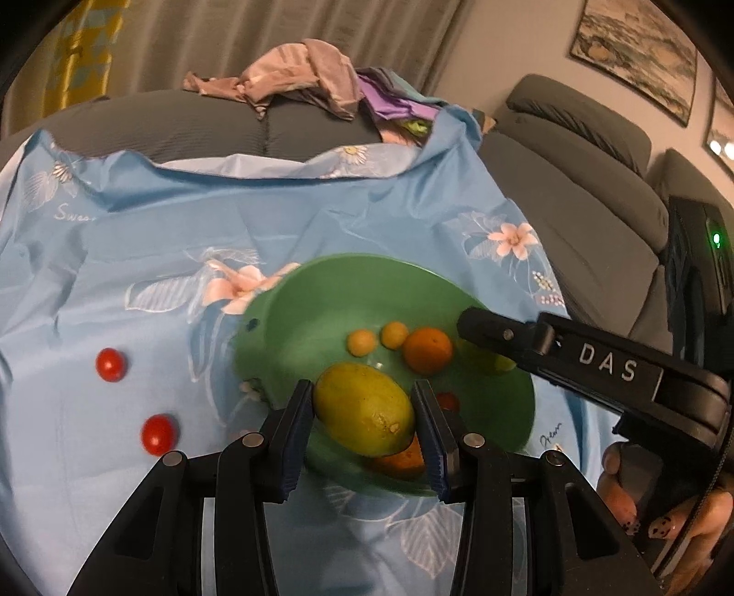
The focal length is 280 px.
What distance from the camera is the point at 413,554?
5.40 inches

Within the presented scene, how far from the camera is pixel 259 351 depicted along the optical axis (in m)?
0.140

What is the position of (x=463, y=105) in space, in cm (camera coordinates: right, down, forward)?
(46.2, -98.4, 100.3)

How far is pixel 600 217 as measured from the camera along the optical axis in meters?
0.551

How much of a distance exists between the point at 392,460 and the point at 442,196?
0.596m

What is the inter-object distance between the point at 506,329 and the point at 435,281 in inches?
5.91

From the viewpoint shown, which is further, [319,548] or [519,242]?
[519,242]

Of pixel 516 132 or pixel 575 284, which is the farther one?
pixel 516 132

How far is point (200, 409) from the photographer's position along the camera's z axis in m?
0.174

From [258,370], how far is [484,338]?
0.113 meters

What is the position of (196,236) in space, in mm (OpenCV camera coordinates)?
(-220, -102, 313)

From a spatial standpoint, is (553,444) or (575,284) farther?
(575,284)

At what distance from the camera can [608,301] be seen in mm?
500

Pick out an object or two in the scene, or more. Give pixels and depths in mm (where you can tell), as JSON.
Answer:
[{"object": "yellow-green lemon", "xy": [363, 415], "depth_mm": 95}, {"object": "small green light", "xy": [716, 239]}]

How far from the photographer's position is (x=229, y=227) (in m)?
0.340

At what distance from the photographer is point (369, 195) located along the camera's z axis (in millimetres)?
483

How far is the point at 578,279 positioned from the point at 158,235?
815 mm

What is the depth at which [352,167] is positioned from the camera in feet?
1.647
